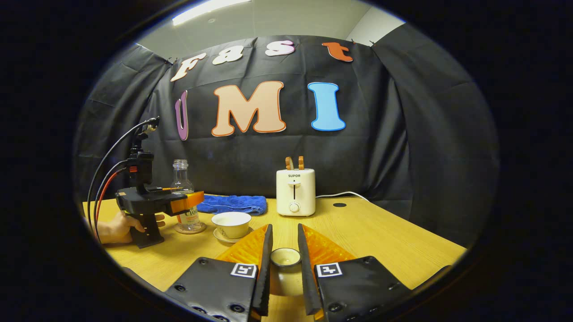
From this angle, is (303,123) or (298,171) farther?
(303,123)

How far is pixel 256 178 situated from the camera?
27.39 inches

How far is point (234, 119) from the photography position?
655 mm

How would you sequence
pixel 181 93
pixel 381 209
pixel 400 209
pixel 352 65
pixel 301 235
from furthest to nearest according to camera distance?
pixel 181 93, pixel 352 65, pixel 400 209, pixel 381 209, pixel 301 235

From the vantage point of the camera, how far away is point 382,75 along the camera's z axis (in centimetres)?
55.8

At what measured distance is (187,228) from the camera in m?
0.264

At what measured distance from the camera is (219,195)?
0.730 meters

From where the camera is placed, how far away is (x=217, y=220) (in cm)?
26.8

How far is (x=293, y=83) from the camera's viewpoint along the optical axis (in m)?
0.642

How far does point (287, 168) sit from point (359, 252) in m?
0.390

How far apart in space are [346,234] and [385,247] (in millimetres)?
113

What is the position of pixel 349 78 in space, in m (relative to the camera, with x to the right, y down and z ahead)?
(0.356, -0.557, 0.616)

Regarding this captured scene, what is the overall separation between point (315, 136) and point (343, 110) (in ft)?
0.695

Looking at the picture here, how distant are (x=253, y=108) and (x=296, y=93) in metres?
0.231

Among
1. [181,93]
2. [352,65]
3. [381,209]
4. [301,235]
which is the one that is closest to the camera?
[301,235]

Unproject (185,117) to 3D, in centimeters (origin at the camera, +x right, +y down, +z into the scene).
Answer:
(-56.5, -29.6, 60.9)

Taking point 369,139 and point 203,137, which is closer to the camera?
point 369,139

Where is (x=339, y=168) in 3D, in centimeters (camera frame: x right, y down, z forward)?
(24.4, 2.0, 63.6)

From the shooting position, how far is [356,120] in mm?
610

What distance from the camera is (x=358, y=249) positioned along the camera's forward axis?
0.209 metres

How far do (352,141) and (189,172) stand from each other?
915mm

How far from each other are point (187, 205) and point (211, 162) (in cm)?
51.3

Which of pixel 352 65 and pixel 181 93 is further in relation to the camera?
pixel 181 93
